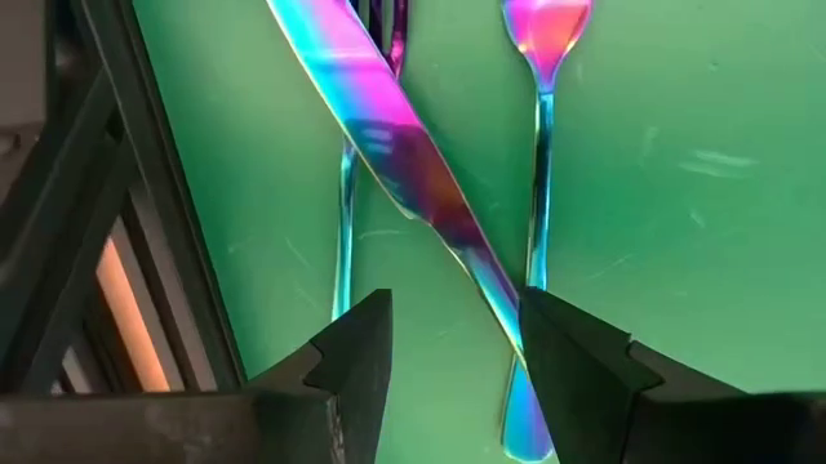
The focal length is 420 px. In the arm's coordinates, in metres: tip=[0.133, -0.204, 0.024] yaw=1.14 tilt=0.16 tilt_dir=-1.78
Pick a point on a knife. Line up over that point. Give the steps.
Knife: pixel (413, 193)
Where the gripper would land: (460, 272)
Offset right in the picture ≈ -0.014 m
Offset up in the picture ≈ 0.026 m
Picture right, in the arm's axes = (cos(yaw), sin(yaw)) = (cos(1.14), sin(1.14)) = (0.418, 0.909)
Picture up, in the arm's axes = (-sin(yaw), cos(yaw)) = (-0.909, 0.418)
Move = offset right * picture right + offset up * picture up = -0.014 * (0.418, 0.909) + 0.026 * (-0.909, 0.418) = (-0.029, -0.002) m
New position = tip + move = (0.133, -0.204) + (-0.029, -0.002) = (0.104, -0.206) m
Length of the move = sqrt((-0.029)^2 + (-0.002)^2) = 0.029 m
Lined up before the move (within 0.02 m)? 0.029 >= 0.02, so no
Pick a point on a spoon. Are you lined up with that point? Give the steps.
Spoon: pixel (542, 155)
Where the gripper would land: (460, 272)
Offset right in the picture ≈ 0.020 m
Offset up in the picture ≈ 0.037 m
Picture right, in the arm's axes = (cos(yaw), sin(yaw)) = (cos(1.14), sin(1.14)) = (0.418, 0.909)
Picture up, in the arm's axes = (-sin(yaw), cos(yaw)) = (-0.909, 0.418)
Move = offset right * picture right + offset up * picture up = 0.020 * (0.418, 0.909) + 0.037 * (-0.909, 0.418) = (-0.025, 0.034) m
New position = tip + move = (0.133, -0.204) + (-0.025, 0.034) = (0.108, -0.170) m
Length of the move = sqrt((-0.025)^2 + 0.034^2) = 0.042 m
Lined up (within 0.02 m)? 0.042 >= 0.02, so no
